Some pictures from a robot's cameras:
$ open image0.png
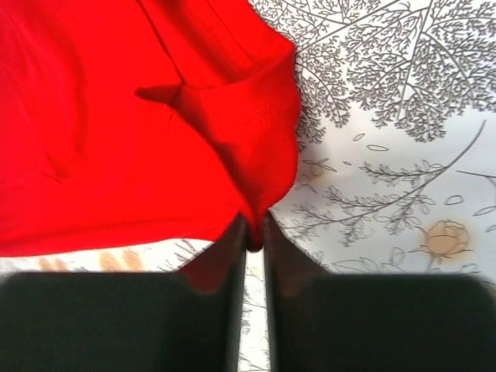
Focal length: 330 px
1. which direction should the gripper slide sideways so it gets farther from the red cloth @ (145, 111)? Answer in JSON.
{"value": "right"}
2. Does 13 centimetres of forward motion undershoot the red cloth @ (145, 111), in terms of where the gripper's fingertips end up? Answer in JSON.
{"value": false}
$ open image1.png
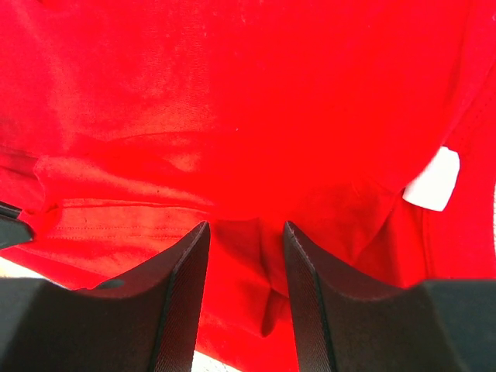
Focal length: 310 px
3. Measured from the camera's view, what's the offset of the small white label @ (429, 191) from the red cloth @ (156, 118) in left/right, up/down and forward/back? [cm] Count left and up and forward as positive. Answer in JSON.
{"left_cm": -13.0, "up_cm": -4.2, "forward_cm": -5.0}
